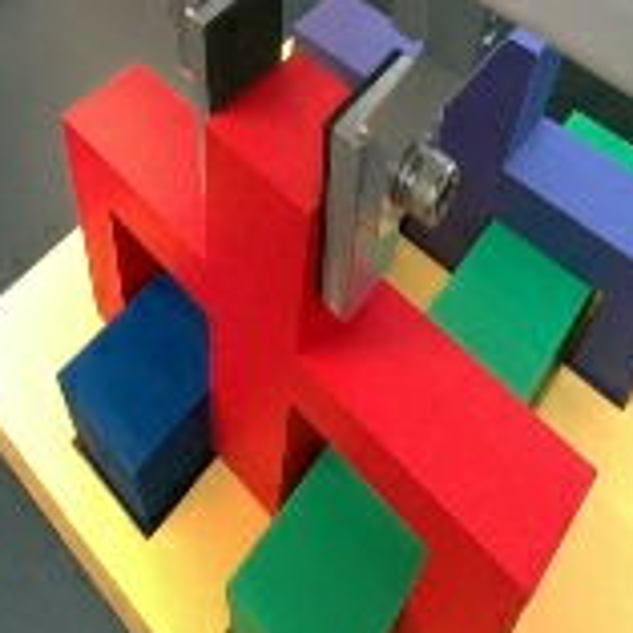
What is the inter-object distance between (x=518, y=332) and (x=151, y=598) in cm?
13.0

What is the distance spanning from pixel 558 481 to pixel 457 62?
69mm

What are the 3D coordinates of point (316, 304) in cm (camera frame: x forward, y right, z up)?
(14.0, 0.0, 0.2)

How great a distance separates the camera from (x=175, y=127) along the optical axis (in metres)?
0.179

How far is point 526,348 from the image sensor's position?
0.203 metres

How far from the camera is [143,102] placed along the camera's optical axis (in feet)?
0.599

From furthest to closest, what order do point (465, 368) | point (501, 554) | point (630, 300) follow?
point (630, 300) → point (465, 368) → point (501, 554)

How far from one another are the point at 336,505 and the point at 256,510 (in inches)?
1.50

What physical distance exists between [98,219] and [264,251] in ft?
0.264

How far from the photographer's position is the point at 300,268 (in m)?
0.128

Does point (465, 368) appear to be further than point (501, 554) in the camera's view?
Yes

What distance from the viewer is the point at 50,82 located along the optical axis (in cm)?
37.4

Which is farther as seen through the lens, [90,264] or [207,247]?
[90,264]

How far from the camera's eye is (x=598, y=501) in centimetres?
21.1

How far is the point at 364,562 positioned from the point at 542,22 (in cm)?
11.8

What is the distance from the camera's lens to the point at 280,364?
0.151 m

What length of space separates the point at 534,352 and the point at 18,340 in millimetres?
178

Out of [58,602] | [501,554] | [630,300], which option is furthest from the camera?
[58,602]

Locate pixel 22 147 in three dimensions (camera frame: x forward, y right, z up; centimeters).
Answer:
(34.6, -16.7, 7.2)

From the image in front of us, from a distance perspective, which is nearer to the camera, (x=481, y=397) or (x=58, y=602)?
(x=481, y=397)

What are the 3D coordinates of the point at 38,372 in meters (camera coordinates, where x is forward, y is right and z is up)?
(0.216, -0.099, -0.015)

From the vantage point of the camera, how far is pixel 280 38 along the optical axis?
0.140 m

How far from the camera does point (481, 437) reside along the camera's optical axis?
0.138 metres
